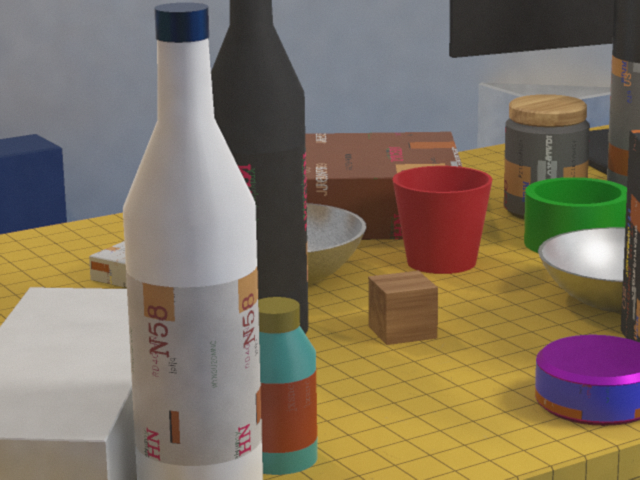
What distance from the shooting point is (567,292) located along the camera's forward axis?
131.5 cm

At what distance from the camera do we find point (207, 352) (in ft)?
3.10

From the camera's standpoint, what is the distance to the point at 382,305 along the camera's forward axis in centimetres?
124.8

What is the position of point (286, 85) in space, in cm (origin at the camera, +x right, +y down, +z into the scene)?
(-2.4, -11.2, 120.4)

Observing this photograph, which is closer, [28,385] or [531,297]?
[28,385]

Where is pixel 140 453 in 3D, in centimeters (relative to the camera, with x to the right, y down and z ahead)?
(-10.6, 12.6, 98.3)

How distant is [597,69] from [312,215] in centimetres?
215.6

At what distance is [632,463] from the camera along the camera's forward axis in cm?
108.5

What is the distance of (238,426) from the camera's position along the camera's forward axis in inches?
38.12

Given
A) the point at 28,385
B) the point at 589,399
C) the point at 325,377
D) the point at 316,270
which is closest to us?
the point at 28,385

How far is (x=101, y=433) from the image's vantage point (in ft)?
3.14

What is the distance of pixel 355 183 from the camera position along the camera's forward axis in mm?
1476

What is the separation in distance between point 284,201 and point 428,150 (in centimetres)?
36.6

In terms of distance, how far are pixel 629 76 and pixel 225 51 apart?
1.411 ft

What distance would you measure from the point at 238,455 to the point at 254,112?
0.31 metres

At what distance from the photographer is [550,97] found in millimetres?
1554

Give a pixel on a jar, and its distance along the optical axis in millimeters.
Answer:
(543, 144), 1507 millimeters

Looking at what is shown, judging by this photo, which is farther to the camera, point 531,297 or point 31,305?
point 531,297
